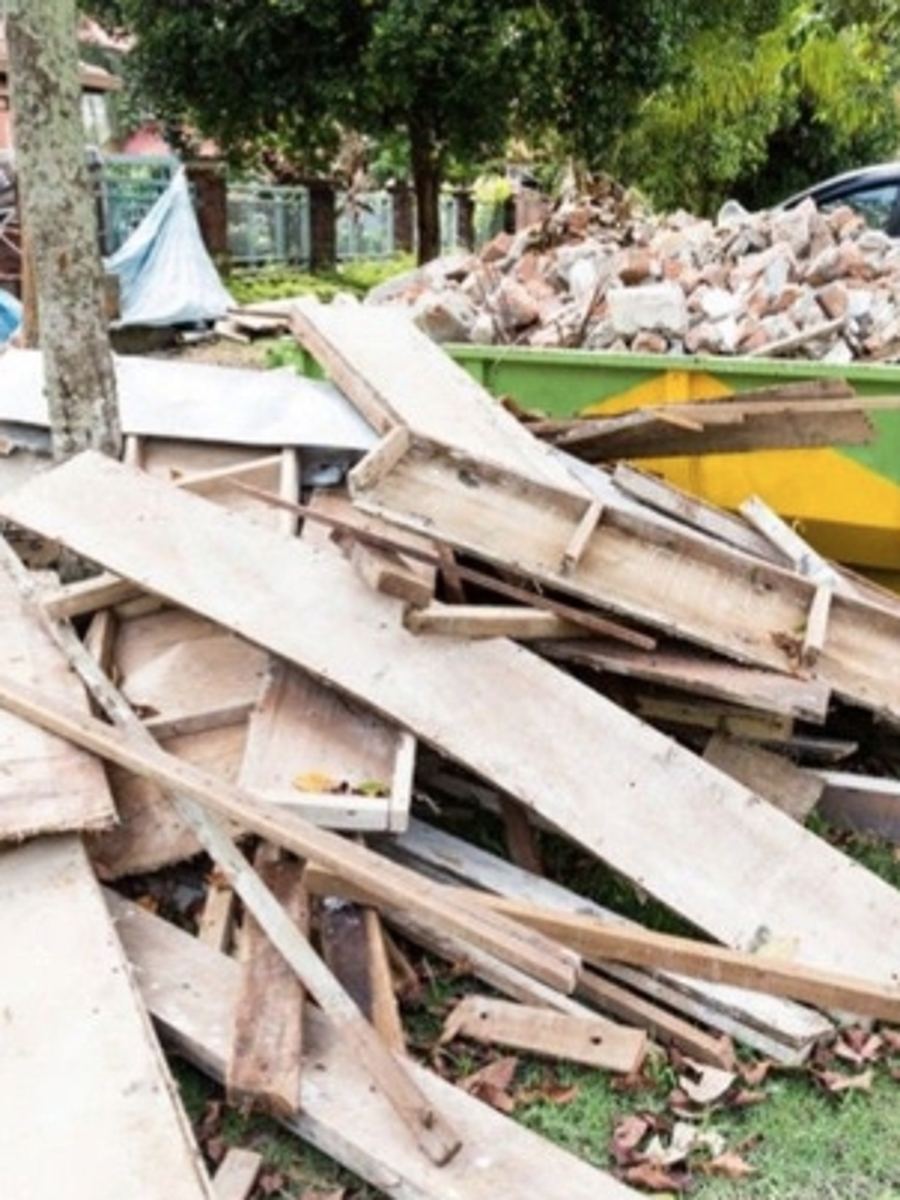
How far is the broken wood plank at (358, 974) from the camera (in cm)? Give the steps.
Edges: (359, 904), (390, 1049)
Actual size ≈ 34.1 cm
Apparent size = √((390 - 359)² + (1049 - 904)²) = 148 px
Focal length ≈ 1310 px
Depth = focal length · actual size / apparent size = 1310 · 34.1 / 148 = 301.8 cm
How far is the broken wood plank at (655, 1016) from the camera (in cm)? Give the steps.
Edges: (579, 978), (735, 1066)
Actual size ≈ 40.7 cm
Apparent size = √((735 - 579)² + (1066 - 978)²) = 179 px
Depth = focal length · actual size / apparent size = 1310 · 40.7 / 179 = 297.9 cm
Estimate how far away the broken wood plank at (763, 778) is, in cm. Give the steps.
Edges: (710, 736), (817, 804)
Actual size ≈ 34.9 cm
Apparent size = √((817 - 710)² + (804 - 736)²) = 127 px
Depth = focal length · actual size / apparent size = 1310 · 34.9 / 127 = 360.0 cm
